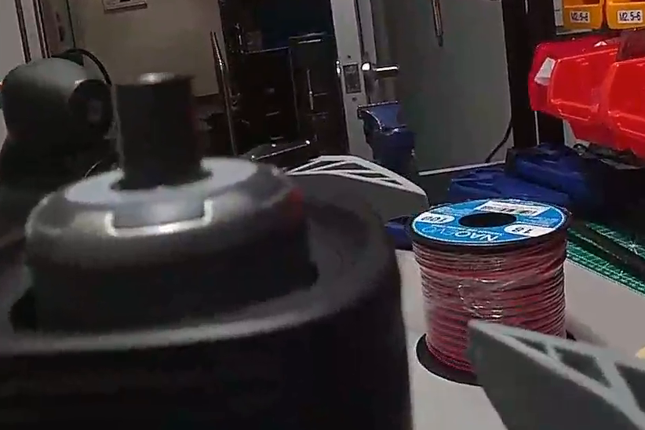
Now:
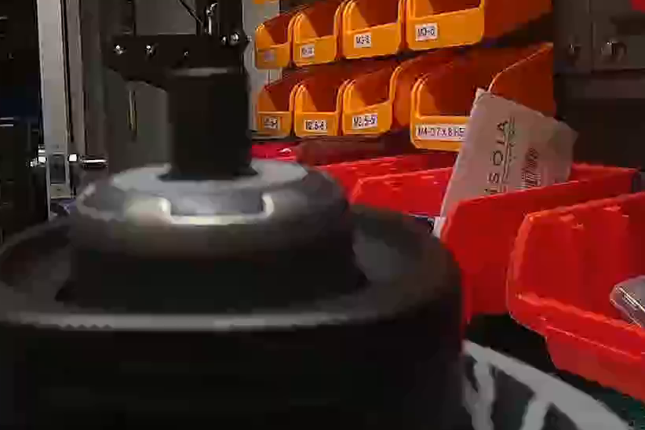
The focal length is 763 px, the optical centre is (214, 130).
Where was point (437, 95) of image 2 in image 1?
out of view
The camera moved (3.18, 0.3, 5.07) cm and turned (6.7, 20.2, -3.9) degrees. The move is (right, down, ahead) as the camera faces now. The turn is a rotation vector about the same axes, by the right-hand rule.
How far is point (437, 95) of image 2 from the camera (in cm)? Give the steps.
Match in image 1: out of view, so can't triangulate
Depth by eye ~ 59.9 cm
